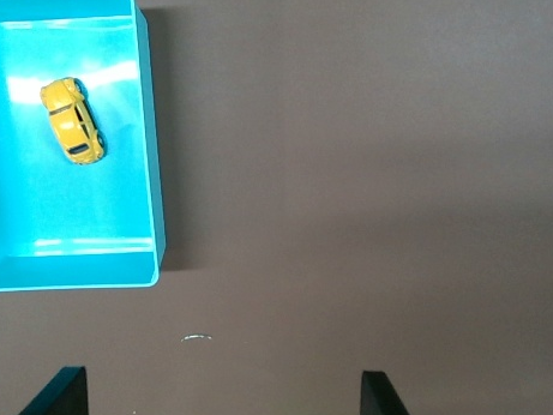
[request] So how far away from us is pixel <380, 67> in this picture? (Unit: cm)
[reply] Maybe 58.5 centimeters.
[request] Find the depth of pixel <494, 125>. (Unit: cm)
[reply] I'd estimate 60.8 centimeters.
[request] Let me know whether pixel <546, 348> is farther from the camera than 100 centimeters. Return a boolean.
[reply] False
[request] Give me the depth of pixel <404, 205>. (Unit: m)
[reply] Roughly 0.625 meters.
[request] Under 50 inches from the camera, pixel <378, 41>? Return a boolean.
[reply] True
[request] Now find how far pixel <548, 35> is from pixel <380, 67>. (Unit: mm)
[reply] ~209 millimeters
